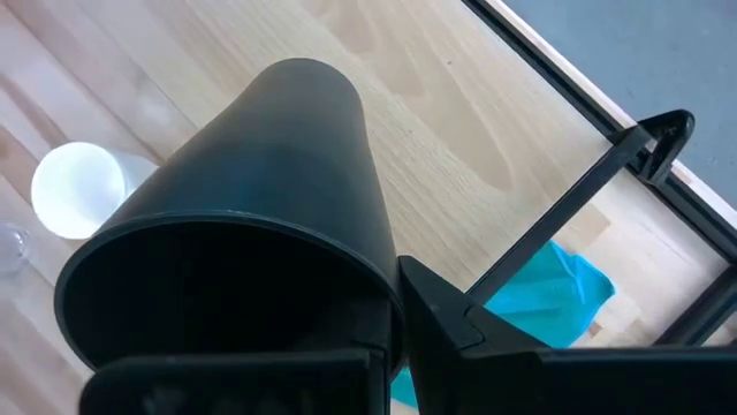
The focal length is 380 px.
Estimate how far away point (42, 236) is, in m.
0.425
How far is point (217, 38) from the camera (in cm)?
27.1
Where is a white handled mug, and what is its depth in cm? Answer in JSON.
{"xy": [88, 176], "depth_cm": 33.5}
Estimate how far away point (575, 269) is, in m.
0.382
